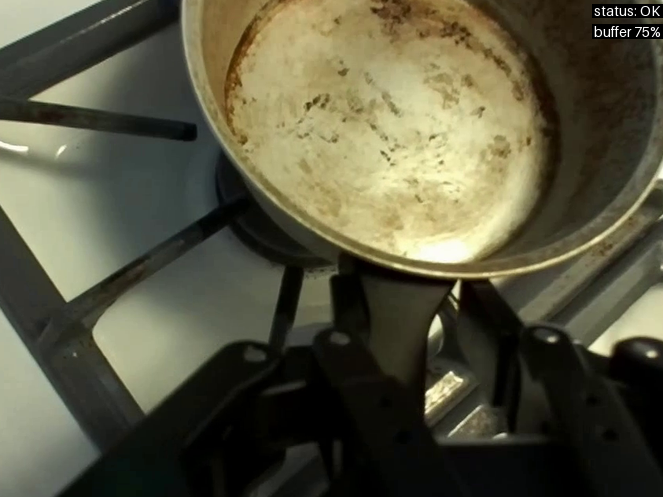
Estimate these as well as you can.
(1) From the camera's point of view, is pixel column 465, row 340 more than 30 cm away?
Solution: no
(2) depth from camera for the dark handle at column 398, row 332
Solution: 15.4 cm
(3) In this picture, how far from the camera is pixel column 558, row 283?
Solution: 25.0 cm
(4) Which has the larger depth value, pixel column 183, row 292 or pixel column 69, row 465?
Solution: pixel column 183, row 292
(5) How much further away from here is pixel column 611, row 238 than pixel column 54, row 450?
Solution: 5.8 cm
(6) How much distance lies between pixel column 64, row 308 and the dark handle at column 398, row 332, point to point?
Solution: 11.8 cm
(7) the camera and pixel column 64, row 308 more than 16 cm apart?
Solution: yes
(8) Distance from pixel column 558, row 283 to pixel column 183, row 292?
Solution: 16.0 cm
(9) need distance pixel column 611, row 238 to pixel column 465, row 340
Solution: 13.2 cm
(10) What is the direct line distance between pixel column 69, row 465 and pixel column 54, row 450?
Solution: 0.7 cm
